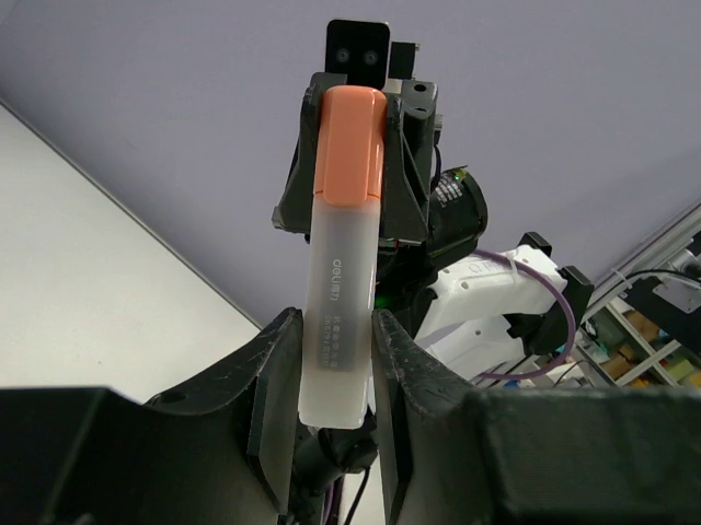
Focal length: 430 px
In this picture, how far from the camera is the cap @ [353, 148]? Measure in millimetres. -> about 142 millimetres
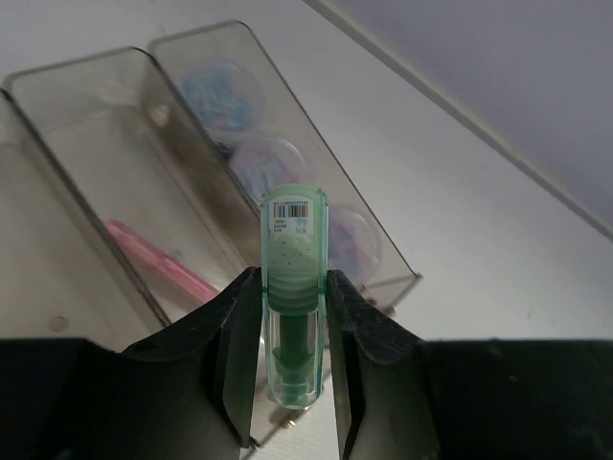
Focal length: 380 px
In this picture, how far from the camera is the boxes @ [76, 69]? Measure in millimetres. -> about 205 millimetres
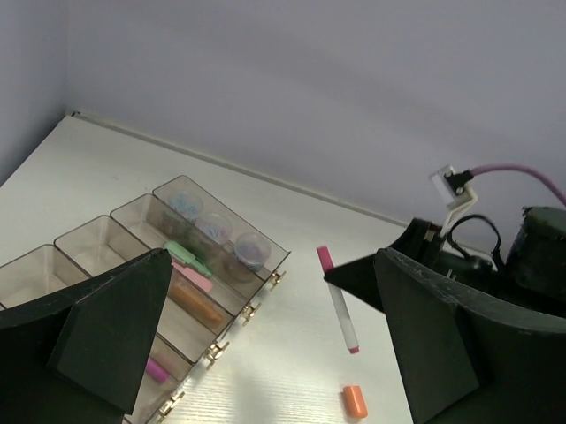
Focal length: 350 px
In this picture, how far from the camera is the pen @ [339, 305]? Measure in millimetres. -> about 359 millimetres
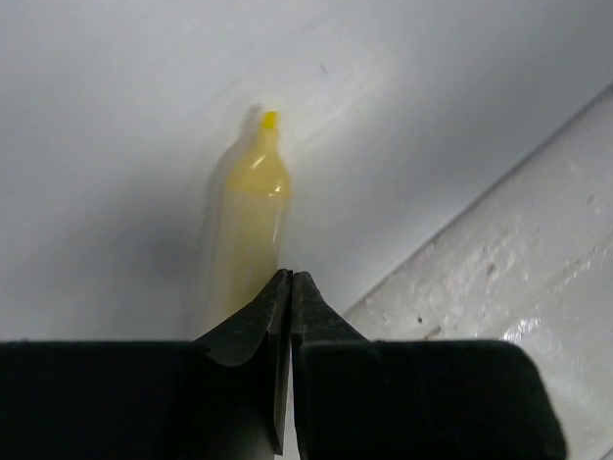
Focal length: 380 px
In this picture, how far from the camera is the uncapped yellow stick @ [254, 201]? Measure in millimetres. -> about 137 millimetres
